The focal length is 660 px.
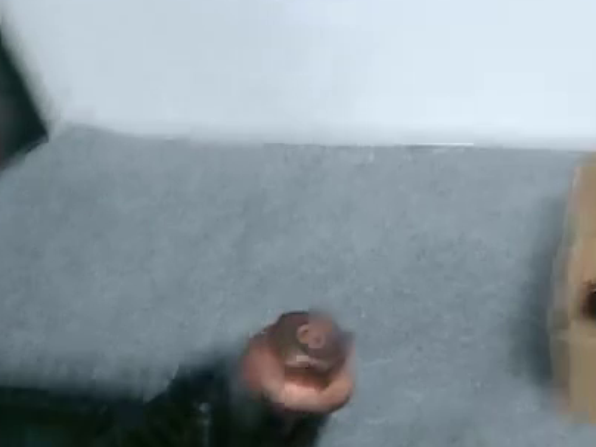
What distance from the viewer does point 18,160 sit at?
2.122 feet

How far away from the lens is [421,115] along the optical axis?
534mm

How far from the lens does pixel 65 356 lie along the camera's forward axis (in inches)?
14.91

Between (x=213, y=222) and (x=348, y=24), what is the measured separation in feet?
0.61

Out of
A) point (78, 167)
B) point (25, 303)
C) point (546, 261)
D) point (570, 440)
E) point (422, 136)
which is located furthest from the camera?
point (78, 167)

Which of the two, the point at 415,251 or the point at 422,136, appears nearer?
the point at 415,251

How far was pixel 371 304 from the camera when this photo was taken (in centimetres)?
35.8

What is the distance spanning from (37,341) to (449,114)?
33.9 centimetres

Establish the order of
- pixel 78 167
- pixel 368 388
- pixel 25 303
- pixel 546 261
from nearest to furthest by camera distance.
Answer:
pixel 368 388
pixel 546 261
pixel 25 303
pixel 78 167

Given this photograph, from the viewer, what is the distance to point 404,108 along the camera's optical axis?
53.8 cm

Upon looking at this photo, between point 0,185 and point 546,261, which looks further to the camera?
point 0,185

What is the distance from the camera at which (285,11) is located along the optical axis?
0.54 m

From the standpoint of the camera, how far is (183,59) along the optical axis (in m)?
0.61

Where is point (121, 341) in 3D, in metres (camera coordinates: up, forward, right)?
(-0.068, 0.379, -0.102)

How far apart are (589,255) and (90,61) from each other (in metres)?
0.52

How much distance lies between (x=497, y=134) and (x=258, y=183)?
176 mm

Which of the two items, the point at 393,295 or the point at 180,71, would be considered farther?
the point at 180,71

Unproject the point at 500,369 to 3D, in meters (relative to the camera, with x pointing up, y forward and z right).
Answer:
(-0.066, 0.302, 0.092)

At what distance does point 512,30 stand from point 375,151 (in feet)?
0.40

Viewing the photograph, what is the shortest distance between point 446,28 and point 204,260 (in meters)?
0.24

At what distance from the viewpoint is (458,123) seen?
0.51 meters

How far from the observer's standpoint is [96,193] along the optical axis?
0.55 metres

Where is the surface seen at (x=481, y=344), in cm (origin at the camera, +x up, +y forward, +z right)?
(-5.8, 31.7, 8.7)
